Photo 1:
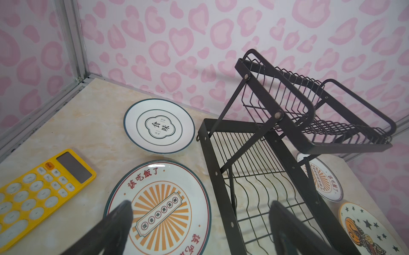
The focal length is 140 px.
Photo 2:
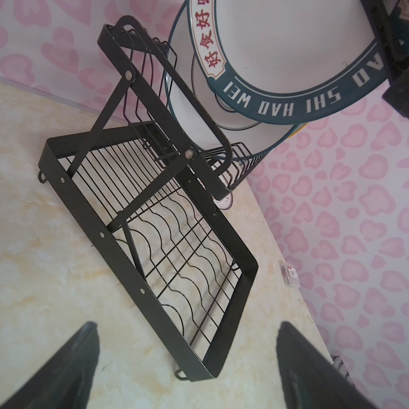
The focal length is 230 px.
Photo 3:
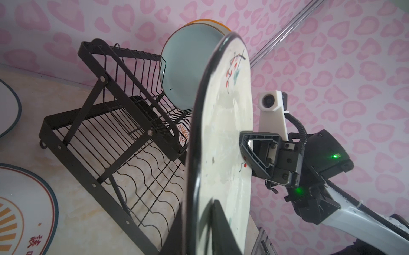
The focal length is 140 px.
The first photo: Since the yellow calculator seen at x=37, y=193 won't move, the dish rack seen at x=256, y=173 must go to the left in the image to meet it.
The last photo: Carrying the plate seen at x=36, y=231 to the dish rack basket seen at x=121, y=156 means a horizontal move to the right in the frame.
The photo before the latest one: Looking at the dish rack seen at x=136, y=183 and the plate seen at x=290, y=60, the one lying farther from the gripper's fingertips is the dish rack.
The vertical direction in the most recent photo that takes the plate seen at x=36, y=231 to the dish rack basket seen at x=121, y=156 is up.
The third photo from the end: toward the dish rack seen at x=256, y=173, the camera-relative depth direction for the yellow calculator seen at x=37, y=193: farther
